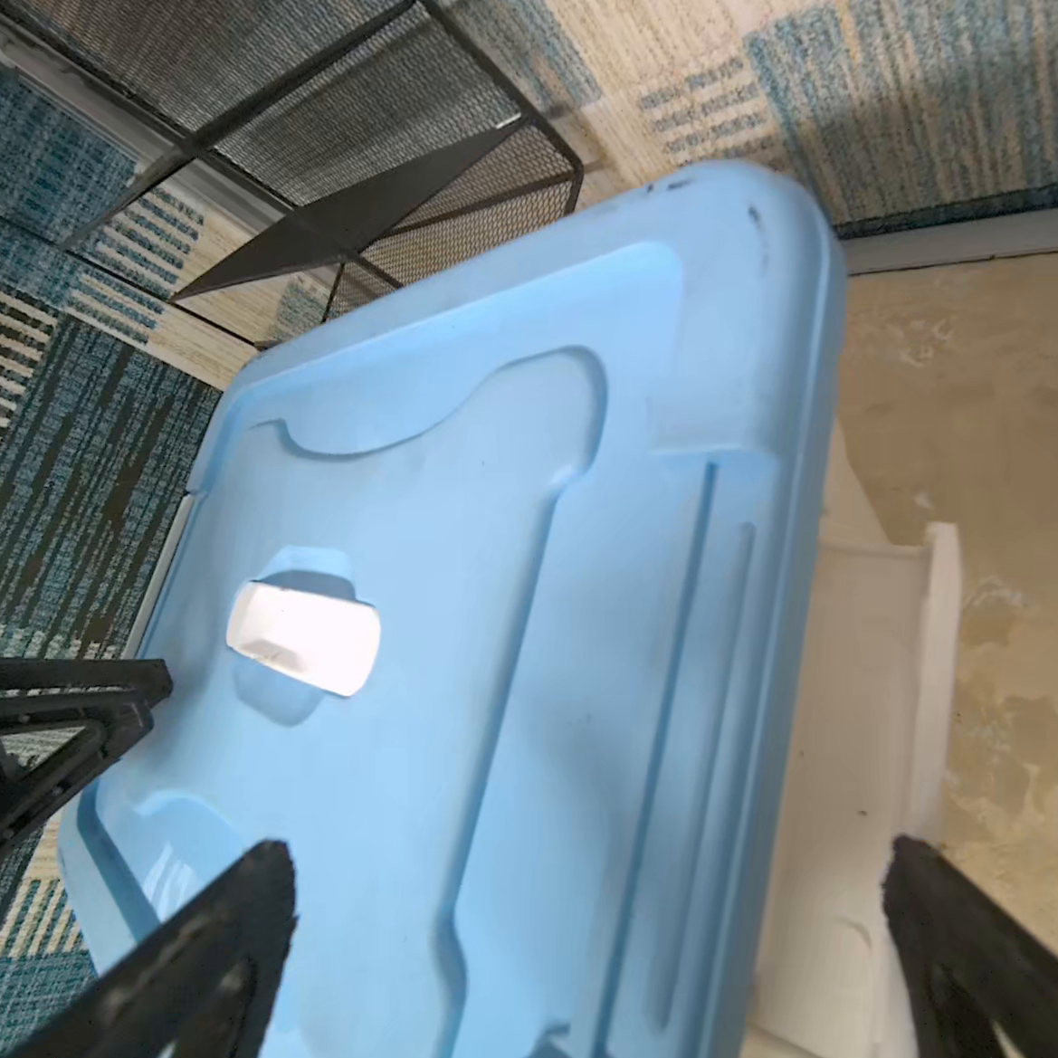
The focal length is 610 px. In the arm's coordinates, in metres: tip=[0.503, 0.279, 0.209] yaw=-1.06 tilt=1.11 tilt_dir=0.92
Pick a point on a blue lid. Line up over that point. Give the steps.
Blue lid: at (525, 458)
Where the gripper would land: (628, 884)
Gap right in the picture ≈ -0.027 m
Gap up in the picture ≈ 0.091 m
Picture right, in the arm's axes = (cos(yaw), sin(yaw)) = (cos(-1.06), sin(-1.06)) = (0.489, -0.872)
Picture up, in the arm's axes = (-sin(yaw), cos(yaw)) = (0.872, 0.489)
Move = gap right × picture right + gap up × picture up = -0.027 × (0.489, -0.872) + 0.091 × (0.872, 0.489) = (0.066, 0.068) m
Goal = tip + move = (0.503, 0.279) + (0.066, 0.068) = (0.569, 0.347) m
Length of the move = √(0.066² + 0.068²) = 0.095 m
Lined up to begin with (within 0.02 m)? 0.095 ≥ 0.02, so no
